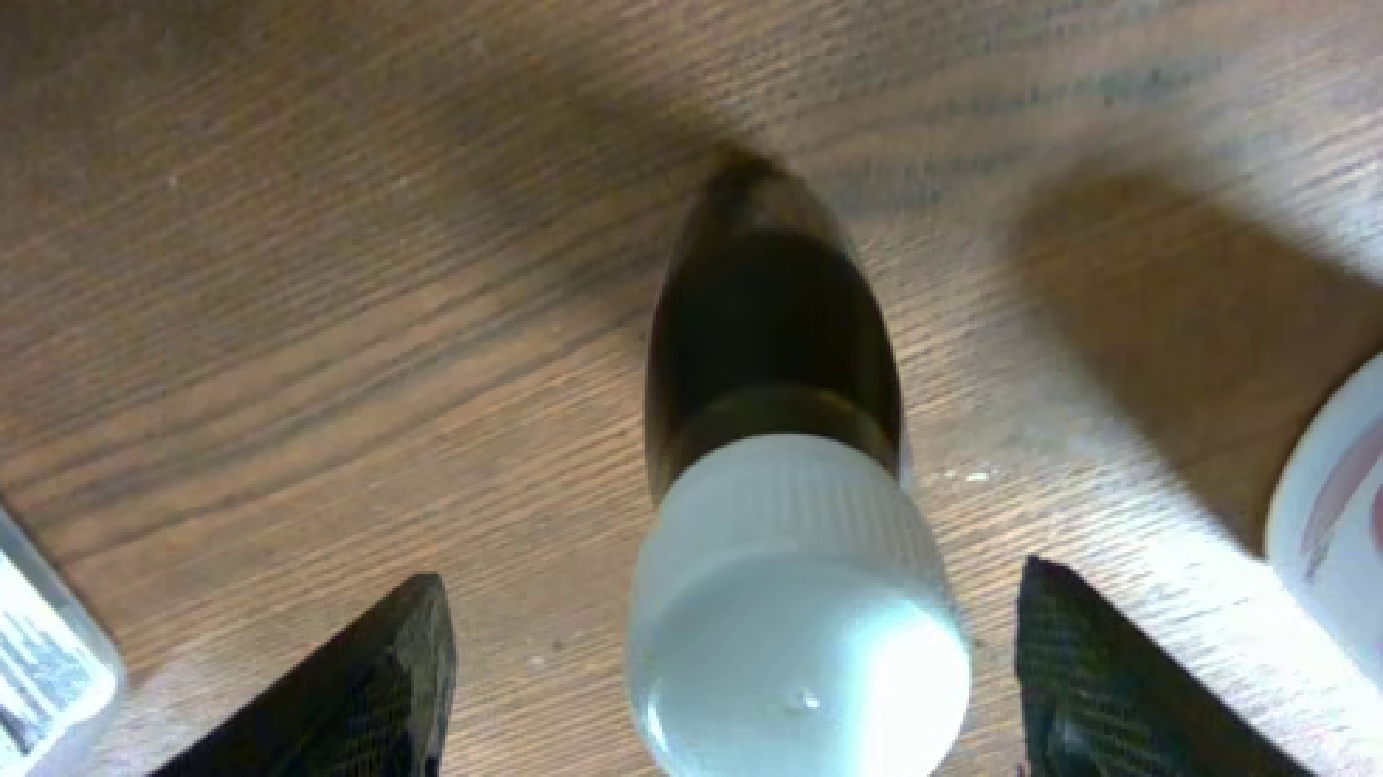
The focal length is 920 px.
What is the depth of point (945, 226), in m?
0.178
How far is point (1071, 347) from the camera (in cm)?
18.3
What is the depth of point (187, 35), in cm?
17.4
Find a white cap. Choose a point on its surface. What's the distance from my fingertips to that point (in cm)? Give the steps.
Where the fingertips would meet: pixel (696, 624), depth: about 9.5 cm
White cap: pixel (798, 654), depth: about 7.5 cm
Ahead = object depth - fingertip depth = 7.5 - 9.5 = -2.0 cm
Right of the fingertips: about 0.8 cm
Down from the fingertips: about -0.5 cm
Total distance = sqrt(ahead^2 + right^2 + down^2) = sqrt((-2.0)^2 + 0.8^2 + (-0.5)^2) = 2.2 cm
